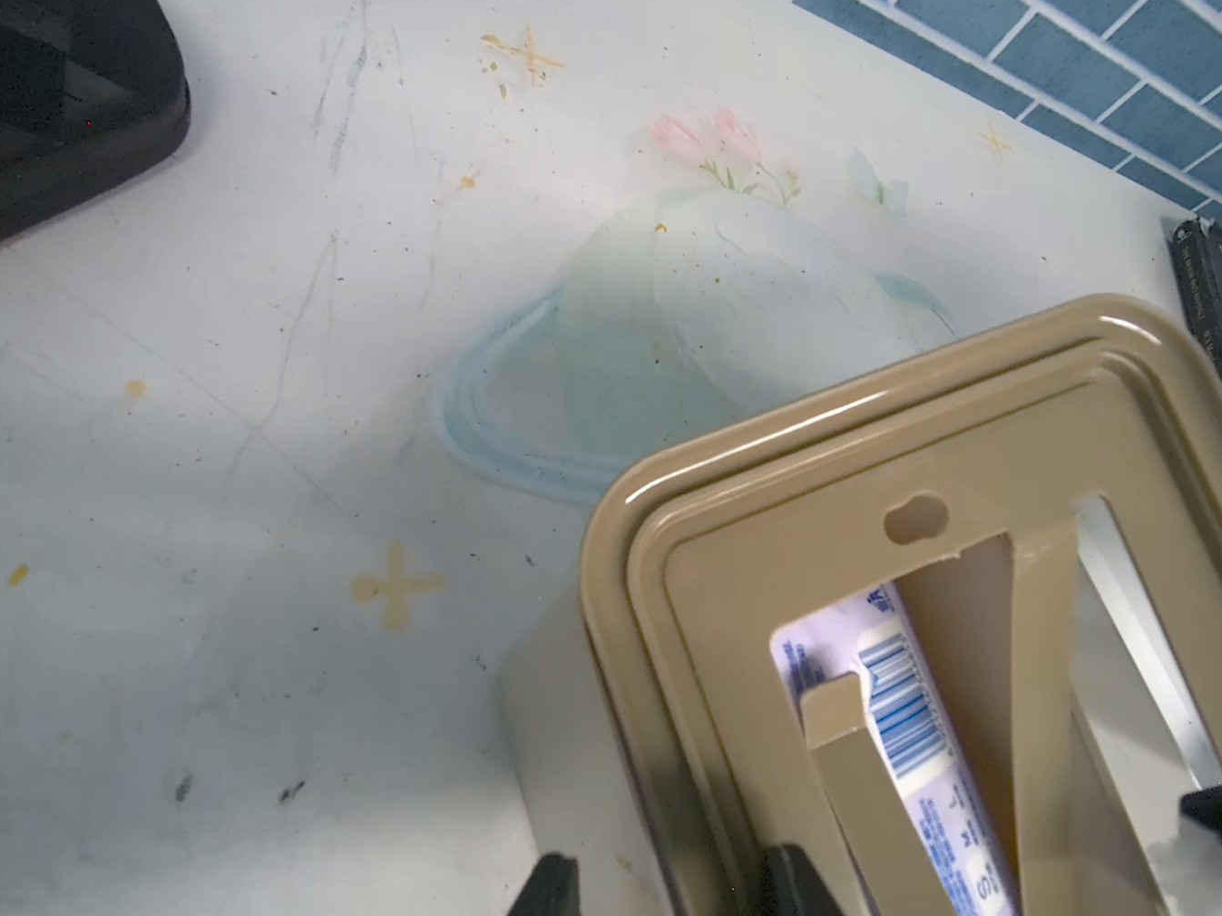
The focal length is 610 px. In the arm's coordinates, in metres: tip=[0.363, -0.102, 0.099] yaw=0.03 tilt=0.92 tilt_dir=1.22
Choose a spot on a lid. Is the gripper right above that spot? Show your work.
Lid: pixel (998, 419)
Where the gripper would land: (670, 858)
Offset right in the image: about 0.051 m
Offset up in the image: about 0.066 m
Image right, in the arm's axes = (cos(yaw), sin(yaw)) = (cos(0.03), sin(0.03)) = (1.000, 0.030)
Image up, in the arm's axes = (-sin(yaw), cos(yaw)) = (-0.030, 1.000)
Move = offset right * image right + offset up * image up = 0.051 * (1.000, 0.030) + 0.066 * (-0.030, 1.000) = (0.049, 0.068) m
Goal = tip + move = (0.363, -0.102) + (0.049, 0.068) = (0.412, -0.034) m
Length of the move = sqrt(0.049^2 + 0.068^2) = 0.084 m
Lined up (within 0.02 m)? 0.084 >= 0.02, so no
